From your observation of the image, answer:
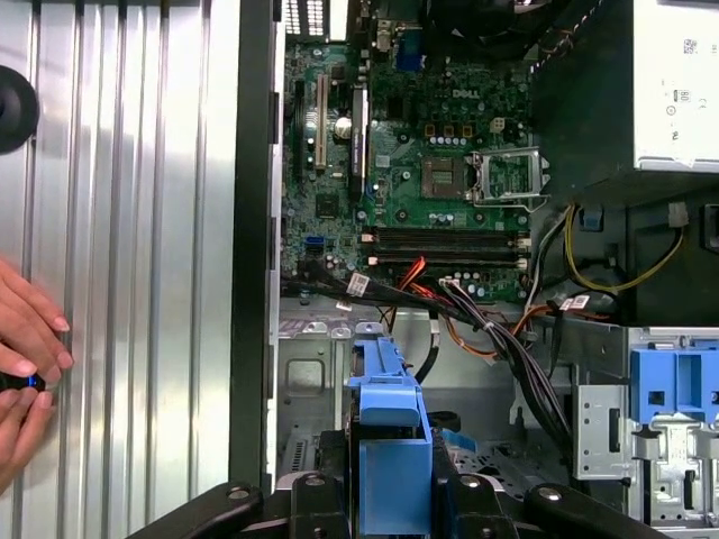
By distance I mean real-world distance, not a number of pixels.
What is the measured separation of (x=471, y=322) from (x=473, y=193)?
13.1 cm

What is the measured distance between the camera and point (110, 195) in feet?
1.390

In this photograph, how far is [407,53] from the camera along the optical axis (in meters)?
0.409

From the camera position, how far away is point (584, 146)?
0.354 meters

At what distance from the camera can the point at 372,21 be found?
378 millimetres

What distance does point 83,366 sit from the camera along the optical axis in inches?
16.49

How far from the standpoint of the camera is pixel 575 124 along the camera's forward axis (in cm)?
36.8

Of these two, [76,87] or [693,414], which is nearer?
[693,414]

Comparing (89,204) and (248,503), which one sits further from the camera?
(89,204)

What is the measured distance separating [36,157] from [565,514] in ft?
1.654

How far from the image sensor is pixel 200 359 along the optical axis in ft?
1.393

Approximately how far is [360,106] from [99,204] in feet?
0.876

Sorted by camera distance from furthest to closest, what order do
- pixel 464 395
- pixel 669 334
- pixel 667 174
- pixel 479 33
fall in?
pixel 464 395 > pixel 479 33 > pixel 667 174 > pixel 669 334

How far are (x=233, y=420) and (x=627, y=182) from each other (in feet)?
1.069

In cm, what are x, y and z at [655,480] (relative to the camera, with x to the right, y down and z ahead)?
(19.5, 13.5, 28.8)

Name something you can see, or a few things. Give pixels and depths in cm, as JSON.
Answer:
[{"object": "blue carrier", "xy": [388, 444], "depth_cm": 12.4}, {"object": "cage", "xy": [312, 387], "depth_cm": 42.9}]

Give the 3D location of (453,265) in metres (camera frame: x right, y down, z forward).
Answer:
(0.090, -0.008, 0.420)

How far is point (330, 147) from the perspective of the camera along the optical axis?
41.9cm
